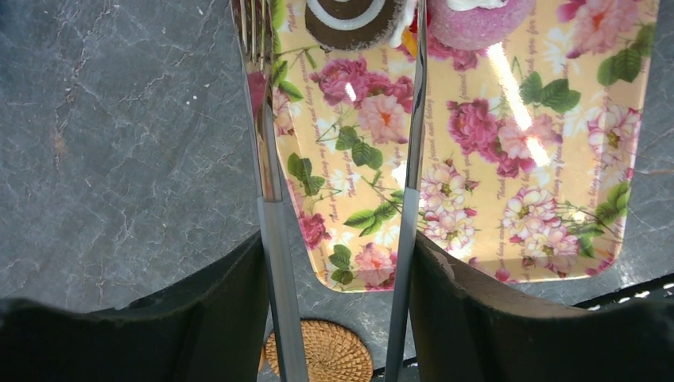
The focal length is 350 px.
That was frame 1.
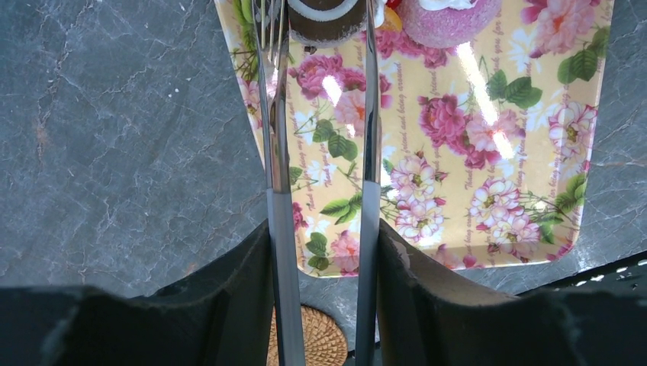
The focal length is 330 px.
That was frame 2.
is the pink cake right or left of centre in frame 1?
right
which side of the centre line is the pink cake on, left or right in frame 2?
right
